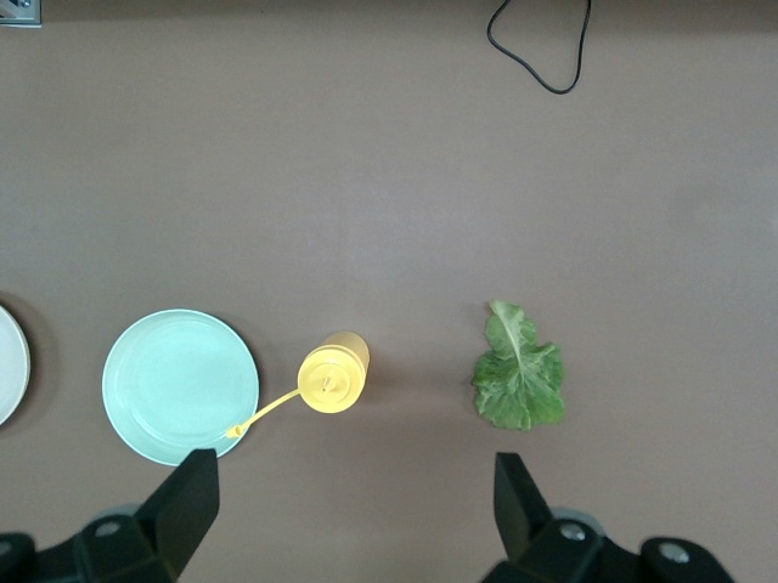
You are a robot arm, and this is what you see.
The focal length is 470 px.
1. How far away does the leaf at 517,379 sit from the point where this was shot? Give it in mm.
Looks like 587 mm.
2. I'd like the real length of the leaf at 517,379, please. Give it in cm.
It's about 15.6 cm long.
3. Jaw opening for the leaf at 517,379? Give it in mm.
Something like 110 mm.
